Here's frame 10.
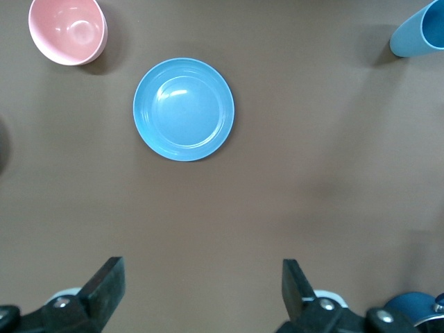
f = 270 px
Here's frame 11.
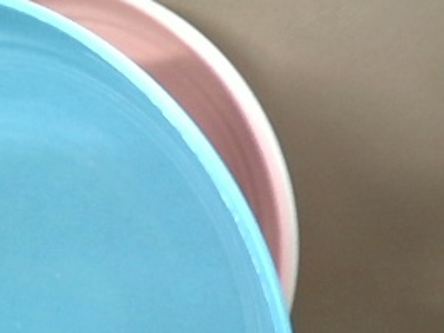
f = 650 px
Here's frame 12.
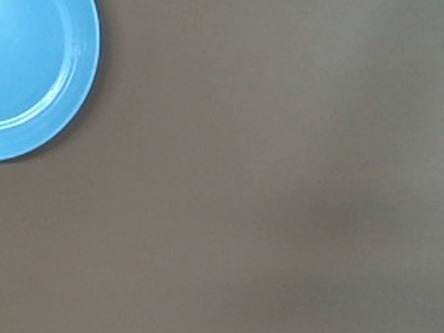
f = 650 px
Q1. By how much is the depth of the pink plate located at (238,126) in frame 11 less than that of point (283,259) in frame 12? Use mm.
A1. 349mm

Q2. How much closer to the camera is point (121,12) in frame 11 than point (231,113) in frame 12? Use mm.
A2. 313mm

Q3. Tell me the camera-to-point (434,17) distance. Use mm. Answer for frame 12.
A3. 574mm

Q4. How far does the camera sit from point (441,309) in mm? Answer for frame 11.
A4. 239mm

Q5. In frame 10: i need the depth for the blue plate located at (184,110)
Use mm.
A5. 542mm

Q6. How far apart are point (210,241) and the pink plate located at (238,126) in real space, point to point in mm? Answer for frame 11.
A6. 70mm

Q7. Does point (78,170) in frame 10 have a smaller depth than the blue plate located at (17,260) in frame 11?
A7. no

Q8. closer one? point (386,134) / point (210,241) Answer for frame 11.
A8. point (210,241)

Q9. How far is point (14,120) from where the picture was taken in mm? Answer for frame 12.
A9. 524mm

